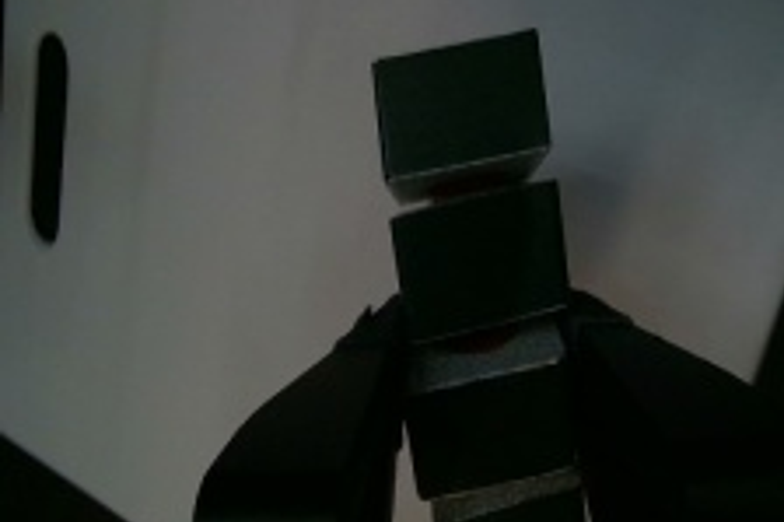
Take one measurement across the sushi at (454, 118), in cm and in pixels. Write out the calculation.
Physical span ≈ 3.4 cm
Opposite edges: (379, 134), (544, 101)
Apparent span = √((544 - 379)² + (134 - 101)²) = 168 px
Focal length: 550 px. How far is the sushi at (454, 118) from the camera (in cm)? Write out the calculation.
Distance = focal length · physical span / apparent span = 550 · 3.4 / 168 = 11.1 cm
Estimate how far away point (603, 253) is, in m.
0.209
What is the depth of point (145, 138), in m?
0.273
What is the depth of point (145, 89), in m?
0.270
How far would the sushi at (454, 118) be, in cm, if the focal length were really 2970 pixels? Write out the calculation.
Distance = focal length · physical span / apparent span = 2970 · 3.4 / 168 = 60.1 cm
